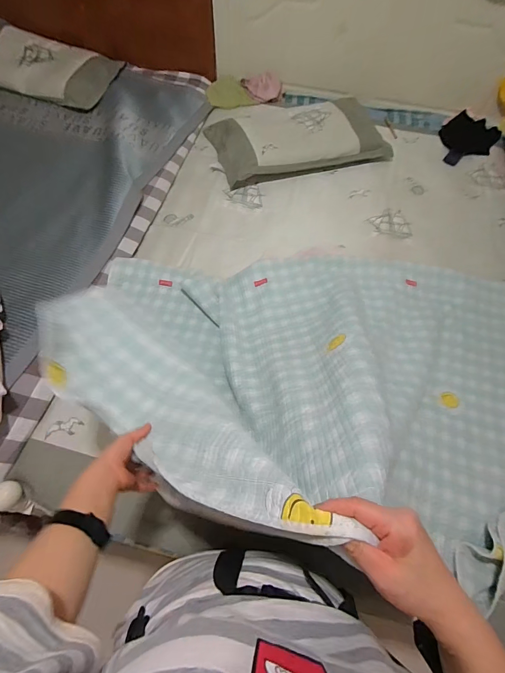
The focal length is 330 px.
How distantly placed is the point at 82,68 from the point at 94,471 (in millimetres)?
2051

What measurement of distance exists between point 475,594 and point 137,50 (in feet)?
8.415

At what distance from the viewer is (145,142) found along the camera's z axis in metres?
1.473

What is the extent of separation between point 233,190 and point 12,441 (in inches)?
46.09

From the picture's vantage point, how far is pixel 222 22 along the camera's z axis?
157.5 centimetres

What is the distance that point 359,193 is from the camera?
55.65 inches

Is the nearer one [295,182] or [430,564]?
[430,564]

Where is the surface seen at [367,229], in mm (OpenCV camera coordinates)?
(458, -426, 1325)

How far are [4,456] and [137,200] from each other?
984 millimetres

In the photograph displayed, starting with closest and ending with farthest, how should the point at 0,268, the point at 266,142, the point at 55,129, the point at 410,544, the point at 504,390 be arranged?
the point at 410,544
the point at 504,390
the point at 0,268
the point at 266,142
the point at 55,129

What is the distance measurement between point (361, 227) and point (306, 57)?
96.5 centimetres

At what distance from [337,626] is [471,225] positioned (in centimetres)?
150.0

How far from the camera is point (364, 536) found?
0.304 m

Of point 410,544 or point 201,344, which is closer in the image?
point 410,544

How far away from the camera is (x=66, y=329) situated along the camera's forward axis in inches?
28.11

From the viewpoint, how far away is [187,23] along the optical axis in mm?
1615

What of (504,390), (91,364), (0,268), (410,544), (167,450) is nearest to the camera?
(410,544)

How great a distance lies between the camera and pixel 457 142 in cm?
162.7

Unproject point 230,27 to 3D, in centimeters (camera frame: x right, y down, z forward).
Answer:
(-10.5, -146.6, 158.1)

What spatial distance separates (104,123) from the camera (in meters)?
1.529

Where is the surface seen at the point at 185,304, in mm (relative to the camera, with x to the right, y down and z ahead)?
(-224, -107, 1119)

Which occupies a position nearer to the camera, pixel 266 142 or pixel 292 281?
pixel 292 281

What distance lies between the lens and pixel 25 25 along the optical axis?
5.845 feet
